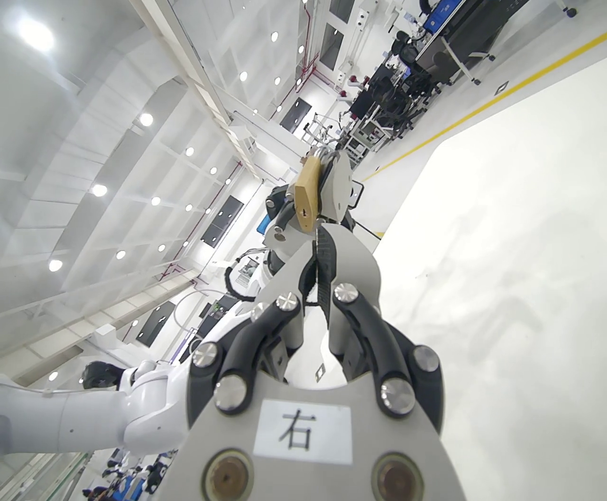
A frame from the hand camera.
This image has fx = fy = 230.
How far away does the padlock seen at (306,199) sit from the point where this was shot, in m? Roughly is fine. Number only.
0.15
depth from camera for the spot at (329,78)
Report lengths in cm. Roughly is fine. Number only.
650
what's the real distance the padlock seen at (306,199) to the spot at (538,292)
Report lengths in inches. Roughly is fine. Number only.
9
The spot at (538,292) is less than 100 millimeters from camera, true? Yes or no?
No
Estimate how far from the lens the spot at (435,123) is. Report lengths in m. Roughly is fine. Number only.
2.92
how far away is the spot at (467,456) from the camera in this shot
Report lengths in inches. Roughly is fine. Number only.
7
